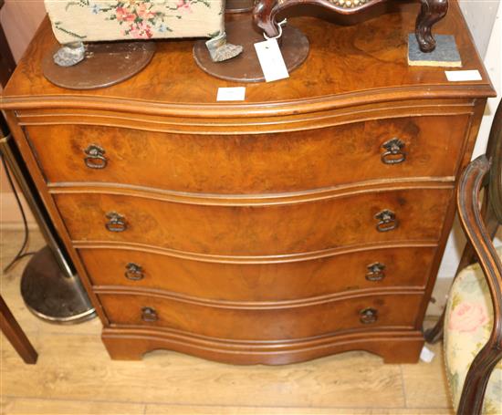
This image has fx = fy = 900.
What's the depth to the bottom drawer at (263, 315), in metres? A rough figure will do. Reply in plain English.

1.8 meters or so.

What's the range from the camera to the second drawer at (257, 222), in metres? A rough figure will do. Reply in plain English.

The depth is 1.6 meters.

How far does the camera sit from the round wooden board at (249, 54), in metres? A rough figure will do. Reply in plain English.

That's 1.5 meters.

